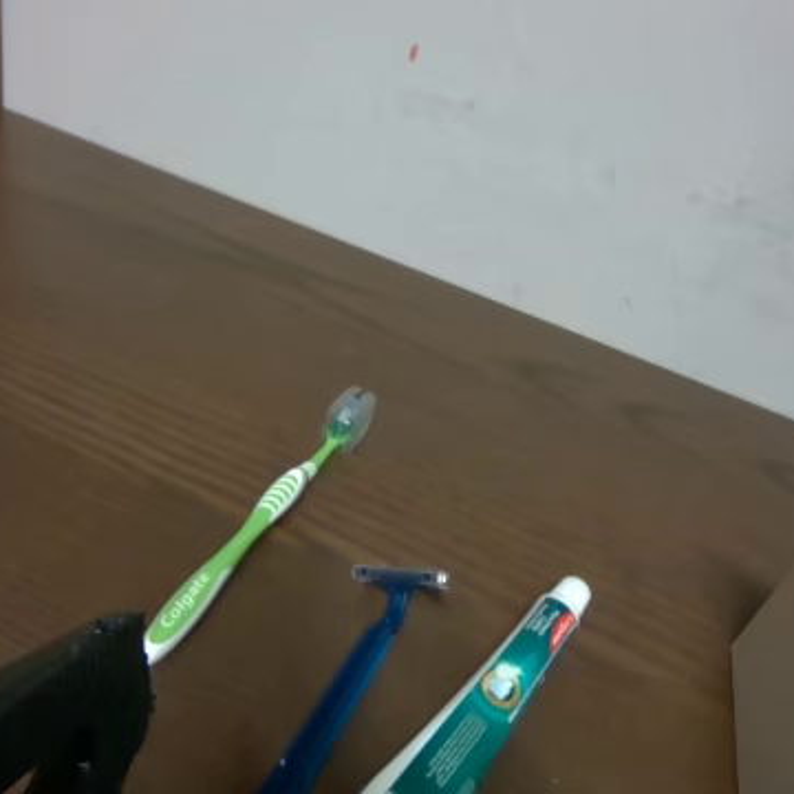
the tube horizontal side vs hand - Right
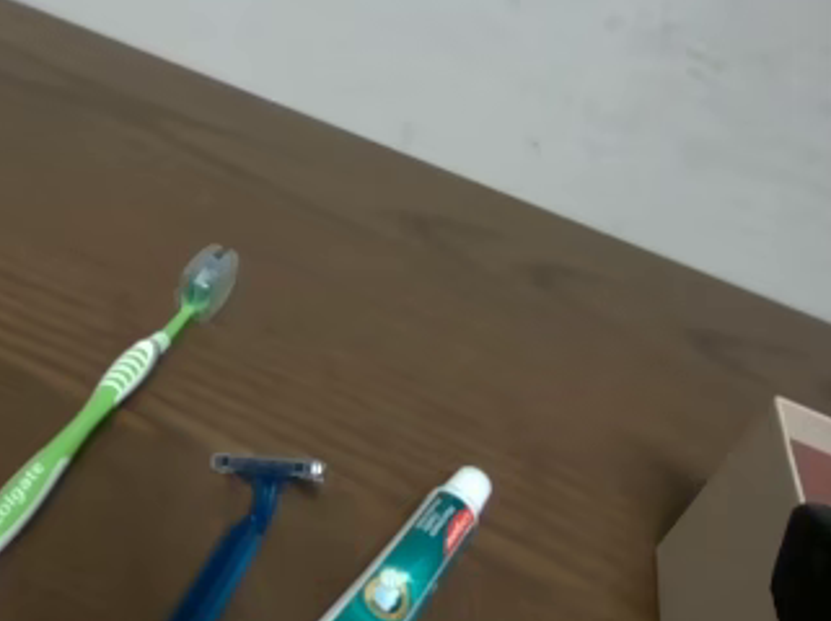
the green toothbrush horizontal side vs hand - Left
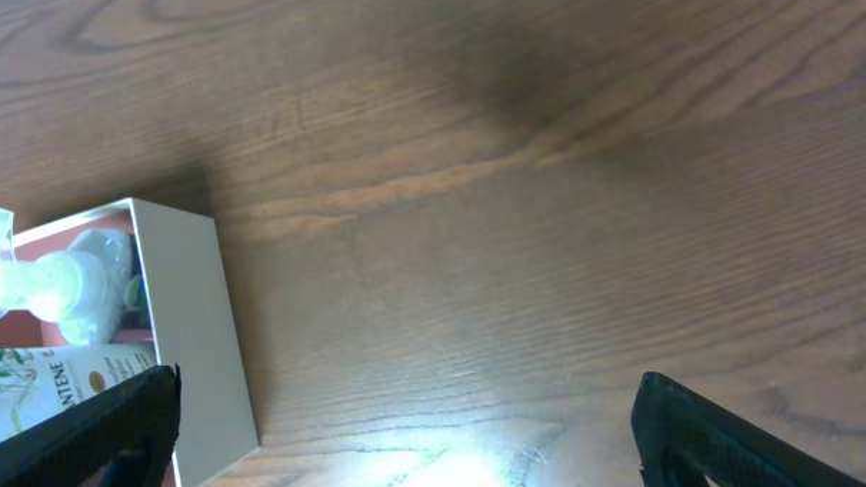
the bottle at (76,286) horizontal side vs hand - Left
